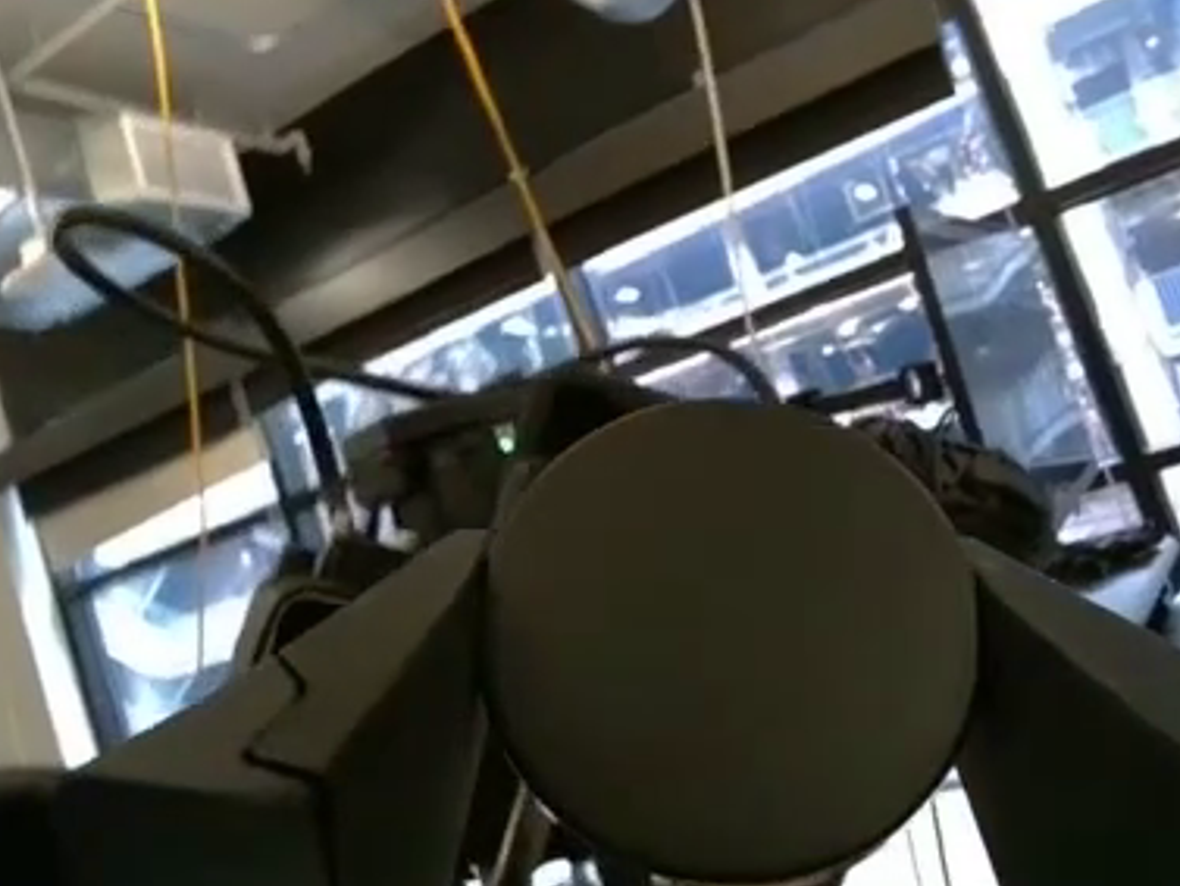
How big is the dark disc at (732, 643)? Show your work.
Actual size ≈ 4.4 cm
Edges: (483, 643), (974, 643)
Apparent size = 974 − 483 = 491 px
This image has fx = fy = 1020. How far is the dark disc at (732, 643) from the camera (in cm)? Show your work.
Distance from the camera = focal length × actual size ÷ apparent size = 1020 × 4.4 ÷ 491 = 9.1 cm
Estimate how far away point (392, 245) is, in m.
3.691
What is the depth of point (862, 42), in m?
3.179
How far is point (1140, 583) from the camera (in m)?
1.293
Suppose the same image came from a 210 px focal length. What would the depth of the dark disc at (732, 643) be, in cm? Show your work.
Distance from the camera = focal length × actual size ÷ apparent size = 210 × 4.4 ÷ 491 = 1.9 cm
